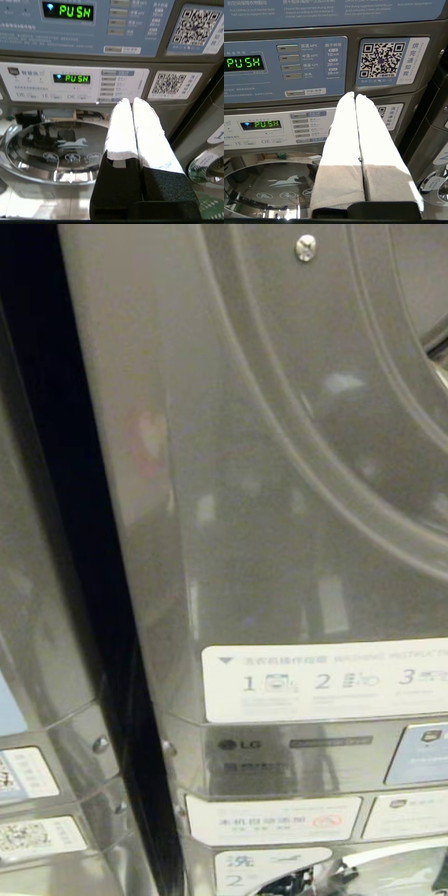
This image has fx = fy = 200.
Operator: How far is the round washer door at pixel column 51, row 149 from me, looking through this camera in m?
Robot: 0.67
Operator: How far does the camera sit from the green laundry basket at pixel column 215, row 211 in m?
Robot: 0.99
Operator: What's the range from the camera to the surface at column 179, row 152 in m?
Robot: 0.74
